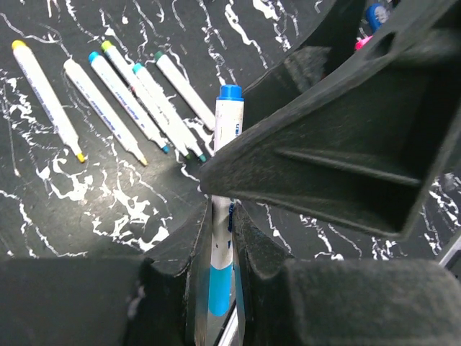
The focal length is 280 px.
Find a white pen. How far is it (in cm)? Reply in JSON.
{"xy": [29, 65], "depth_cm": 23.4}
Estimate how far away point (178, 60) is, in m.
0.294
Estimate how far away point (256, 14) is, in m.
0.342
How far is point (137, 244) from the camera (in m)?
0.252
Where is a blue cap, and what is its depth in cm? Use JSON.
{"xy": [231, 93], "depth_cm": 12.7}
